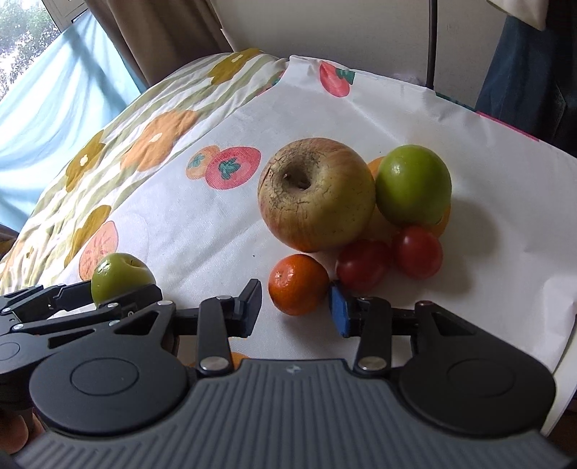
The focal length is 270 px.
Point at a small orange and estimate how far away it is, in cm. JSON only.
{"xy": [299, 282], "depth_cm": 12.9}
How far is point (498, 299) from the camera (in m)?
0.128
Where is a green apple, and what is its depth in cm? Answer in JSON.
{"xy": [413, 179], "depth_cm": 14.0}
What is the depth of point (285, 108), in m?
0.290
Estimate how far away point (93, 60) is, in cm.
92.9
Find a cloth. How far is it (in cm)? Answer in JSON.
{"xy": [157, 36], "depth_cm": 97.3}
